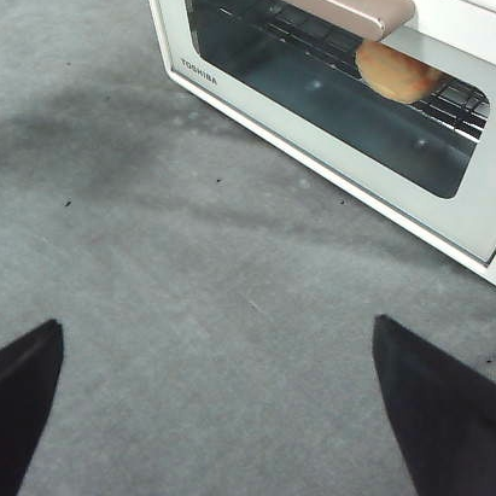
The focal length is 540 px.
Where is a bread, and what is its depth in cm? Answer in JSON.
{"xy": [394, 74], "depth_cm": 31.9}
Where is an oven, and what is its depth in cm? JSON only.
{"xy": [240, 22], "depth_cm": 45.3}
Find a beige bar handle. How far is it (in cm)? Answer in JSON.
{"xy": [369, 12], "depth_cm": 23.8}
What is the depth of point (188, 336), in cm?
36.4
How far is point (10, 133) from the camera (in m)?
0.49
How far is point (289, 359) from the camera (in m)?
0.35
